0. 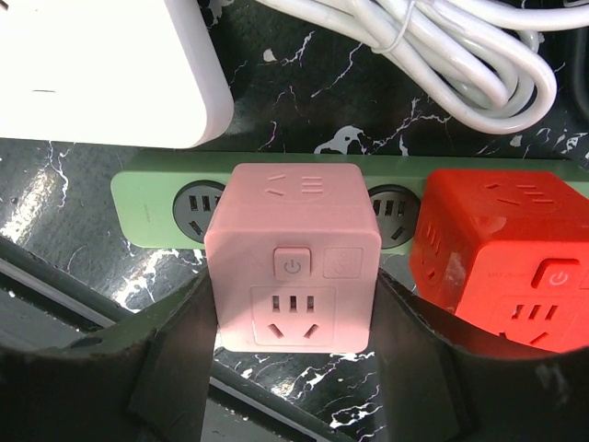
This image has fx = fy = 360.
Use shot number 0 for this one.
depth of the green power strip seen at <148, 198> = 17.9 cm
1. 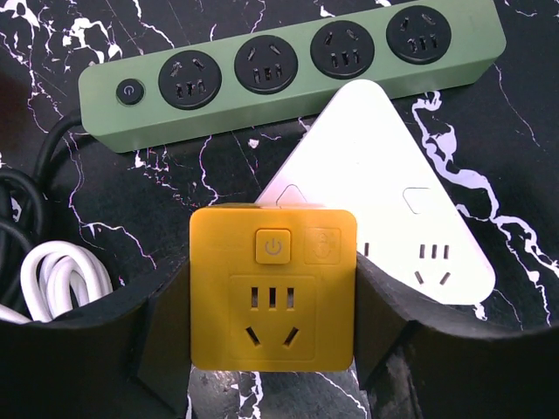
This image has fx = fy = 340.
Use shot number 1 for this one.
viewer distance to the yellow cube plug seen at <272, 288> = 11.8 cm
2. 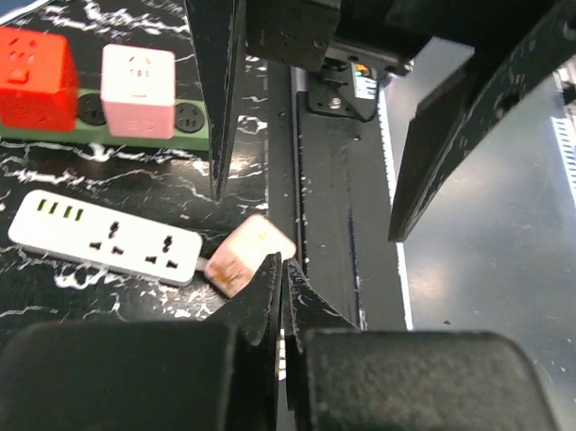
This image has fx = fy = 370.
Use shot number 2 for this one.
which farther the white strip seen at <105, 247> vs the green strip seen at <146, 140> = the green strip
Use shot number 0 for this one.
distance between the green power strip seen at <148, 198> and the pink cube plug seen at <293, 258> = 9.8 cm
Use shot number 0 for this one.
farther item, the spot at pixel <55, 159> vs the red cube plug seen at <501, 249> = the spot at pixel <55, 159>
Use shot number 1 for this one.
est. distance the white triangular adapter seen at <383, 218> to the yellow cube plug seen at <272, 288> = 8.2 cm
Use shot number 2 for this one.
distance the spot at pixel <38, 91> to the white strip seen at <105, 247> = 13.8 cm
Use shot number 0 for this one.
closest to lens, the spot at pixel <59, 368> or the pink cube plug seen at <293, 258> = the spot at pixel <59, 368>
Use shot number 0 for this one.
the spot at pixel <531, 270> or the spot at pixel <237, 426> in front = the spot at pixel <531, 270>
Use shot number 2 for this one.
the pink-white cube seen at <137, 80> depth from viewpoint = 32.1 cm
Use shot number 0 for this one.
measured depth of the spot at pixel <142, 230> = 18.9 cm
